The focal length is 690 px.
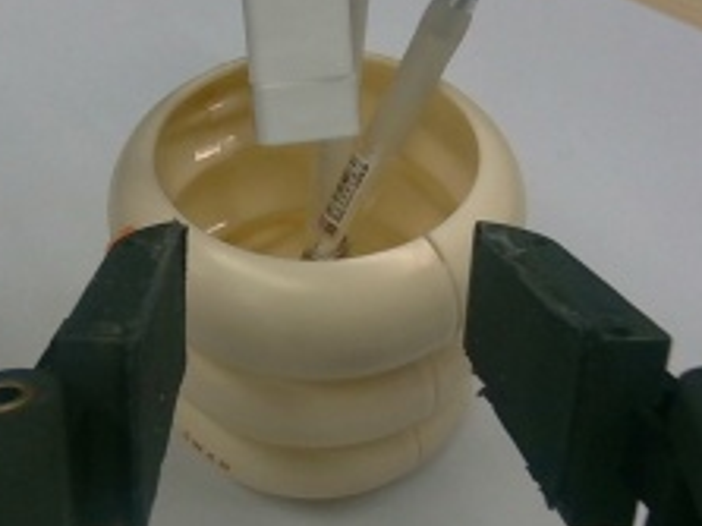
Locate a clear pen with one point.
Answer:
(398,108)

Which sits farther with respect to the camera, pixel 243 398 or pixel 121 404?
pixel 243 398

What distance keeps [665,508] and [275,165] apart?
0.158m

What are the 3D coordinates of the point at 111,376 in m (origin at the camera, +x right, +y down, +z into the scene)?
(-0.025, 0.012, 0.070)

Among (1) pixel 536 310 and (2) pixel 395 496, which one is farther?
(2) pixel 395 496

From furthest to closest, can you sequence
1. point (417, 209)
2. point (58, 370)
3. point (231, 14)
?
point (231, 14)
point (417, 209)
point (58, 370)

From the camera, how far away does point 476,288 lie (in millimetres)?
102

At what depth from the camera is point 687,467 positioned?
0.227ft

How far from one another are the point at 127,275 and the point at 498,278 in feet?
0.161

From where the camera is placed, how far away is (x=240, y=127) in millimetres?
199

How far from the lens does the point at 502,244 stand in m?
0.098

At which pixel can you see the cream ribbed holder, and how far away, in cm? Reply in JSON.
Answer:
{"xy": [319, 316], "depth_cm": 13.3}

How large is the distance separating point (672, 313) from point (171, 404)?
0.218 metres

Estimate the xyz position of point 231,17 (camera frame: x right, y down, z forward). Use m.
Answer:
(-0.069, -0.142, 0.384)

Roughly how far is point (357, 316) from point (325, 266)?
0.038ft

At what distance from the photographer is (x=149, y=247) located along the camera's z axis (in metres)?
0.093

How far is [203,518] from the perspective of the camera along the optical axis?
7.80 inches

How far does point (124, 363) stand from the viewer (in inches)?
2.75

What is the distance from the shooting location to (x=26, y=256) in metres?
0.258
